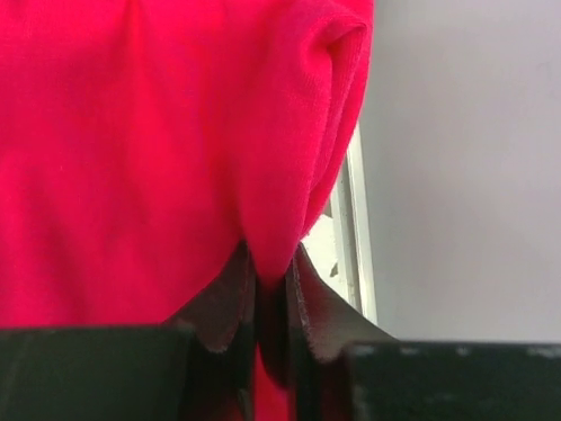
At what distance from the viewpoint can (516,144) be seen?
183 millimetres

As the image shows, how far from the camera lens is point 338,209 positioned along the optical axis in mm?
236

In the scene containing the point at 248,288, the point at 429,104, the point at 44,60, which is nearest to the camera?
the point at 248,288

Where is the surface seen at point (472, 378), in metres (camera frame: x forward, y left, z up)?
(0.032, -0.014, -0.012)

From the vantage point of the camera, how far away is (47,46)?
0.442 feet

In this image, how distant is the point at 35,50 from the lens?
13.4 centimetres

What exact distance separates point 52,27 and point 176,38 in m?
0.039

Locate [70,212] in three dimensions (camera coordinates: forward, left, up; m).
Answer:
(0.146, 0.070, -0.001)

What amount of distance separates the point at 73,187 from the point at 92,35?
0.049 metres

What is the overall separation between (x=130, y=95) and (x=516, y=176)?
0.511 feet

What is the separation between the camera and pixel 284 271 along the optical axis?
0.117 meters

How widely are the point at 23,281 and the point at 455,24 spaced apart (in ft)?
0.661

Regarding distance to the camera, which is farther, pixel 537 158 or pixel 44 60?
pixel 537 158

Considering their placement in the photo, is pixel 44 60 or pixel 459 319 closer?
pixel 44 60

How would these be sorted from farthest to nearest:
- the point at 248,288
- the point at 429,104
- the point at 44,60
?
1. the point at 429,104
2. the point at 44,60
3. the point at 248,288

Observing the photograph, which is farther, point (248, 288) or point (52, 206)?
point (52, 206)

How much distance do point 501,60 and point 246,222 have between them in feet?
0.433

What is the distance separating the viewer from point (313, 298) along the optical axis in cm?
9.4

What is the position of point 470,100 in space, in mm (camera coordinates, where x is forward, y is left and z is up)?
(197, -85, 49)

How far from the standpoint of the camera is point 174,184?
143 mm

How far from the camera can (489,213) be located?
0.656 feet

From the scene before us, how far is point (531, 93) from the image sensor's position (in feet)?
0.569

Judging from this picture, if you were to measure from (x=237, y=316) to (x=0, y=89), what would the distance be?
0.363 ft
